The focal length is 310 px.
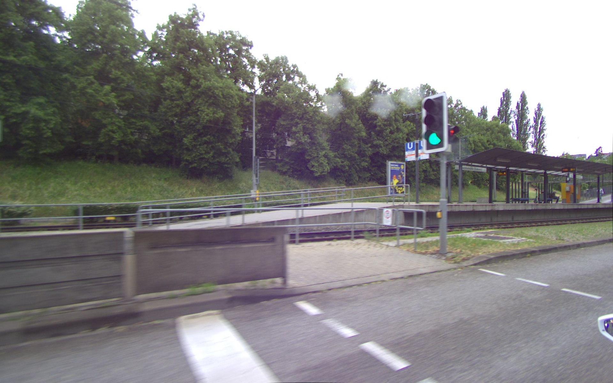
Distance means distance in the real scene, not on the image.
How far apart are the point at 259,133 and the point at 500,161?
99.7 ft

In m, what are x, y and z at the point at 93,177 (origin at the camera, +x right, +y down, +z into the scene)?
(-16.59, -1.23, 24.24)

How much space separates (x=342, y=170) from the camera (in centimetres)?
4209

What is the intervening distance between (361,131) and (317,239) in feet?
113

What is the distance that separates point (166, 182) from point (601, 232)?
1100 inches

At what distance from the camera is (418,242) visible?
27.1 ft

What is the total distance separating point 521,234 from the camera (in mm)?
10307

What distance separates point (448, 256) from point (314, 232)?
5.11 meters

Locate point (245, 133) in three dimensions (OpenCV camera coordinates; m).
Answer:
(-10.10, -9.33, 50.31)

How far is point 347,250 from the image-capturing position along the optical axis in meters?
7.36

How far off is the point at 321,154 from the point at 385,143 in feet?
42.2

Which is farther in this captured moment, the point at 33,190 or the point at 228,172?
the point at 228,172

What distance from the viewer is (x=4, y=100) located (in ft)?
68.8

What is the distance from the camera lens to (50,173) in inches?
901

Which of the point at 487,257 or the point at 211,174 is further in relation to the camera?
the point at 211,174

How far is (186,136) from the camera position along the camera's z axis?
2853 centimetres

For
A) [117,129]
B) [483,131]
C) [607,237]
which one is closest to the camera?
[607,237]

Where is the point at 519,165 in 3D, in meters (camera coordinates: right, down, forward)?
(16.35, -2.13, 24.33)

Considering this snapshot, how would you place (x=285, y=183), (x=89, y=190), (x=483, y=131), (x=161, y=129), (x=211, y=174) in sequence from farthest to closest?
(x=483, y=131) → (x=285, y=183) → (x=211, y=174) → (x=161, y=129) → (x=89, y=190)

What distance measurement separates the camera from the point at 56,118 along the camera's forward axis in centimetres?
2263

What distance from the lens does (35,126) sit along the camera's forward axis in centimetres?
2206

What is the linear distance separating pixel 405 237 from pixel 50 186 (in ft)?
78.4

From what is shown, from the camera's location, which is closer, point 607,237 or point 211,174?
point 607,237
